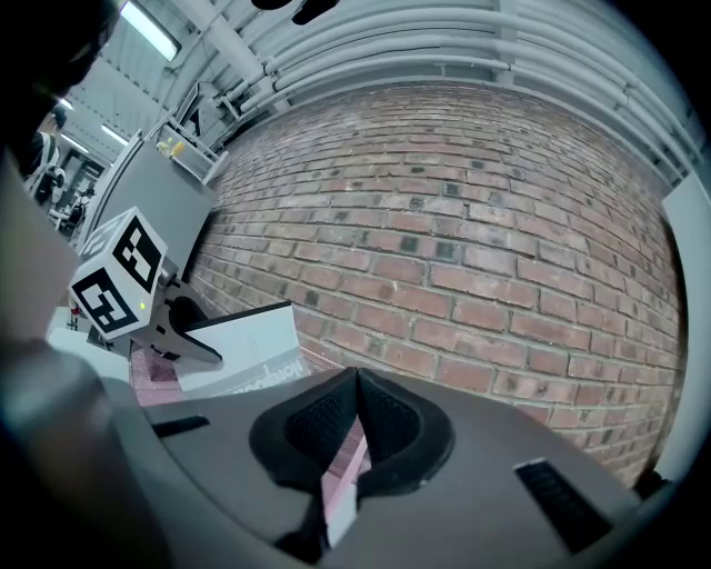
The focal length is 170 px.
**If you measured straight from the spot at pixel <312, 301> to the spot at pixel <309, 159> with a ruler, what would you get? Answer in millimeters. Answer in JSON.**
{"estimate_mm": 596}

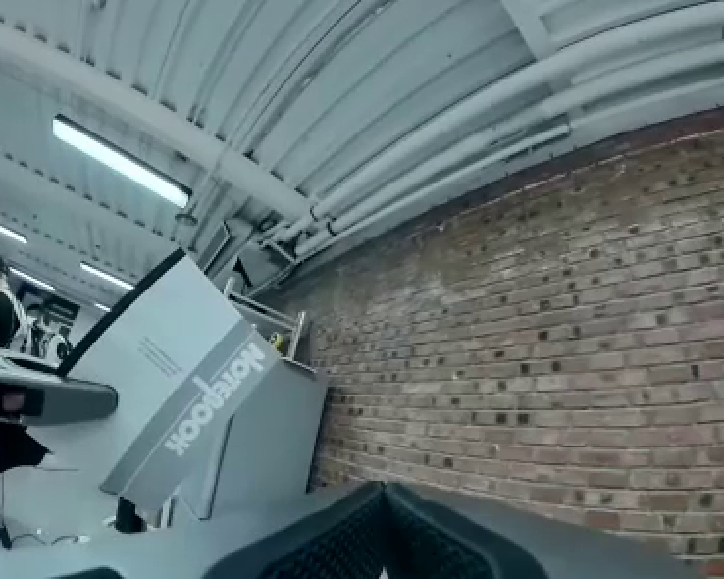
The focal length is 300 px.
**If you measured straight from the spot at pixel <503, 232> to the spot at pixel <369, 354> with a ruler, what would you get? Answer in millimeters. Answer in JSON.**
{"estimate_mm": 921}

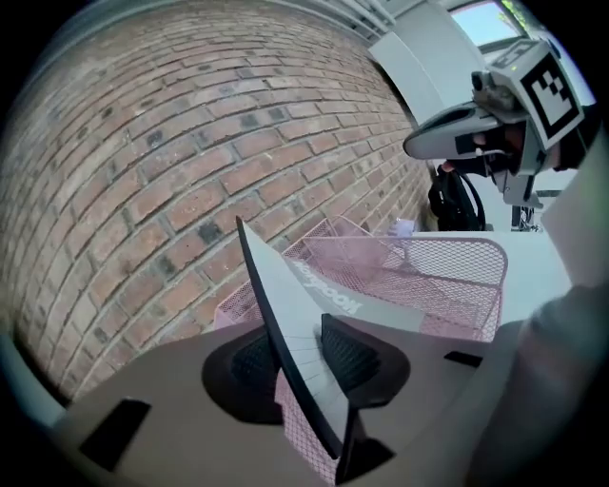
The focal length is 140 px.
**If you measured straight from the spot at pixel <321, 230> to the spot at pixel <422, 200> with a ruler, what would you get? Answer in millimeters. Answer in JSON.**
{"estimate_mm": 856}

